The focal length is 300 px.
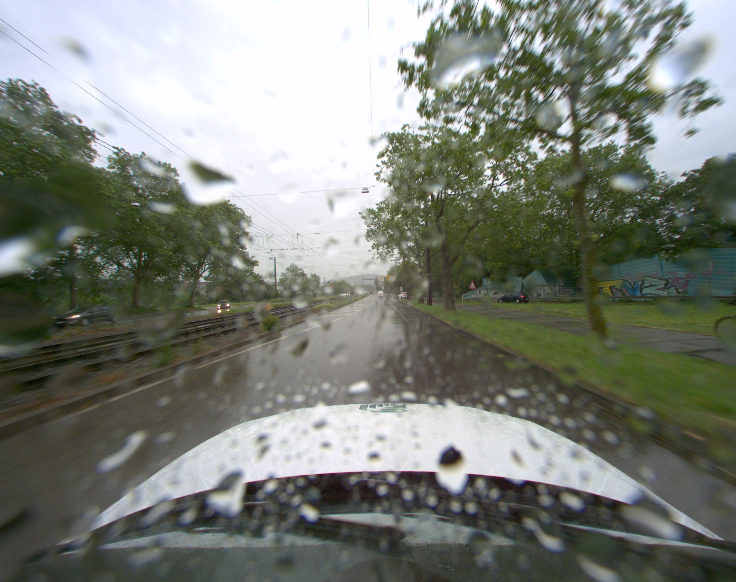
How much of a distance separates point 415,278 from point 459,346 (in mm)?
20329

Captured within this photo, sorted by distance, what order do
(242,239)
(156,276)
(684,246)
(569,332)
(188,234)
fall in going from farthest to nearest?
(242,239) → (156,276) → (188,234) → (684,246) → (569,332)

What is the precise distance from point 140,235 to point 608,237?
49868mm

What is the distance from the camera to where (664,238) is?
26.5 meters

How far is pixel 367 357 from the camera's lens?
7029 millimetres

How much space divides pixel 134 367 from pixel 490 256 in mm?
44313

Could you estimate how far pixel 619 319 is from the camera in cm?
1235

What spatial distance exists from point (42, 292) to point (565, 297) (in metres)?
49.9

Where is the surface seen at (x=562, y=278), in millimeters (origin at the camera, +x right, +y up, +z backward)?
(23327, 1441, -34460)

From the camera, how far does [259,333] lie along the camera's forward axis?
418 inches

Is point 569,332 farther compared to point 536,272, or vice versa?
point 536,272

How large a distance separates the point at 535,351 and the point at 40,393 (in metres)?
8.85

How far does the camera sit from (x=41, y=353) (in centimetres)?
851

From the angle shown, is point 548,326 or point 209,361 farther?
point 548,326

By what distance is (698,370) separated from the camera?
467 centimetres

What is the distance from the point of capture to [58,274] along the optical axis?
28.6 meters

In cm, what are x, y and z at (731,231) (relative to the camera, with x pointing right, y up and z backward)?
(3152, 507, -2431)

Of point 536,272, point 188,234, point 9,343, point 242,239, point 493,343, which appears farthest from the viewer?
point 242,239

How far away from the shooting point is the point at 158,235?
32.7 metres

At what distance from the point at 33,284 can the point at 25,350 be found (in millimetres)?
21445

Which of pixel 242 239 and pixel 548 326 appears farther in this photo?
pixel 242 239

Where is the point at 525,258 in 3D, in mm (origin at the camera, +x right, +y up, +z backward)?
(26475, 5339, -48582)

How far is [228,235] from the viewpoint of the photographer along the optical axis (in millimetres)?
44471
